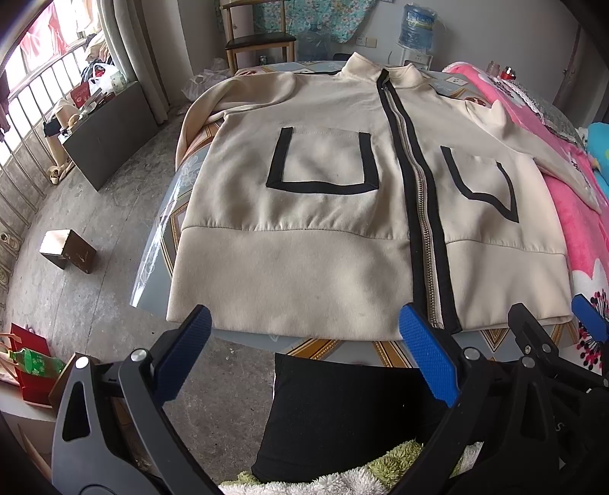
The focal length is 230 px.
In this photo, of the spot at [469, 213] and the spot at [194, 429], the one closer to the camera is the spot at [469, 213].
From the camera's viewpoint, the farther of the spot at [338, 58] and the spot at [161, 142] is the spot at [338, 58].
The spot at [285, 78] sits 14.8 inches from the camera.
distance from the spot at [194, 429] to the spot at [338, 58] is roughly 85.5 inches
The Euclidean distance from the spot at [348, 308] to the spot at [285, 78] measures 16.9 inches.
